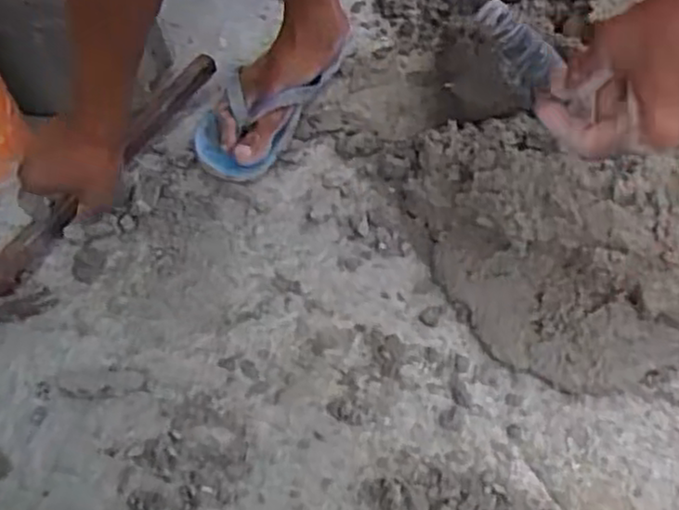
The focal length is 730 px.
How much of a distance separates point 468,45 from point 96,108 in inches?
14.69

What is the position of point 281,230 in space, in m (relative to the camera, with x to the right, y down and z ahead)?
(-0.056, -0.023, 0.699)

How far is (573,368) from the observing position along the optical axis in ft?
1.947

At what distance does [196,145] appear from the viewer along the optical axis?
73.0cm

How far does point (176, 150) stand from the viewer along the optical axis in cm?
74.5

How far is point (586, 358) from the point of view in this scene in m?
0.593

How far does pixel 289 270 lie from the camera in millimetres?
675

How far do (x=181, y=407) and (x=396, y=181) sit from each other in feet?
0.943

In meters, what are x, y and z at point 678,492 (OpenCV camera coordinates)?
(0.250, 0.175, 0.542)

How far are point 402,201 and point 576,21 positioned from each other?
23.8 centimetres

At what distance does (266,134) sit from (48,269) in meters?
0.248

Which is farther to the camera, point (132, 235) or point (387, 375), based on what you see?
point (132, 235)

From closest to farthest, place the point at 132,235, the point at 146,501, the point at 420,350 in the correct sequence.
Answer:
the point at 146,501
the point at 420,350
the point at 132,235

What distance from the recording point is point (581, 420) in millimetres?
584

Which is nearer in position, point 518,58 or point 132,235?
point 518,58

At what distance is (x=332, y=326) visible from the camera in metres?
0.640

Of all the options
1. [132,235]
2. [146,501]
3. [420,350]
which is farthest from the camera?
[132,235]

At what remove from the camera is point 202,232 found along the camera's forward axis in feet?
2.277

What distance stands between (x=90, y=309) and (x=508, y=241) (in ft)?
1.222

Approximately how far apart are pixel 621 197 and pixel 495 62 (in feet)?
0.636

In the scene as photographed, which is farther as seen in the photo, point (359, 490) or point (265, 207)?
point (265, 207)

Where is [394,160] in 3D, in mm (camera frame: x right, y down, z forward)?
(54, -93, 714)

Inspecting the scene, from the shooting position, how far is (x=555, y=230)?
60.9cm
